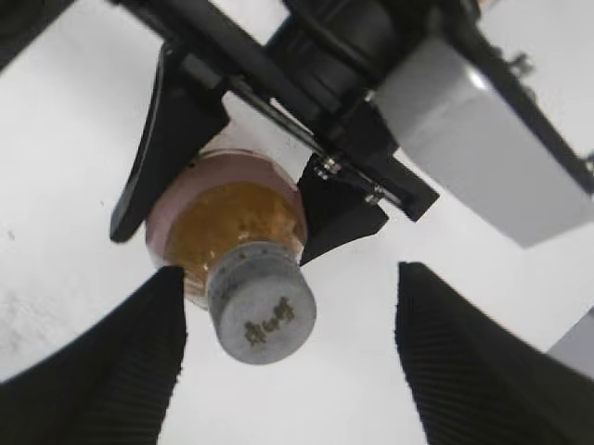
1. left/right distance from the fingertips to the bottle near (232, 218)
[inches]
left: 0.8 in
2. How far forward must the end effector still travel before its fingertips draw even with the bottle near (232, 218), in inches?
1.7 in
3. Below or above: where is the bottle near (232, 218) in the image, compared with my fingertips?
above
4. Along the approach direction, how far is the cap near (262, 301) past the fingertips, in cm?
0.7 cm
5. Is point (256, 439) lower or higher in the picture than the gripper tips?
lower
